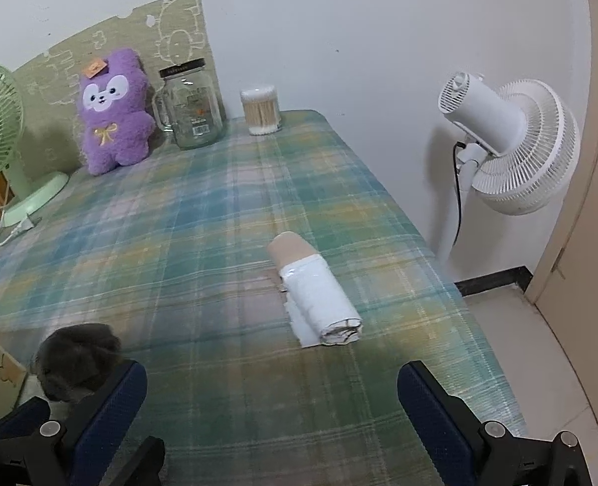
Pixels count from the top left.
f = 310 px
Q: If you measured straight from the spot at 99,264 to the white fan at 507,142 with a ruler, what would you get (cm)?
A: Best guess: 62.0 cm.
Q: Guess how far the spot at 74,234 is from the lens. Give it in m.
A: It's 0.297 m away.
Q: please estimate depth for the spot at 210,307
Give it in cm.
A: It's about 19.2 cm away.
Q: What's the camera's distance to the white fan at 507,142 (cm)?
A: The camera is 43.2 cm from the white fan at 507,142.
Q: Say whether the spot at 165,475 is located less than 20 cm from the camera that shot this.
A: yes
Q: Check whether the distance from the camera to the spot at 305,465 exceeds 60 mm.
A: yes
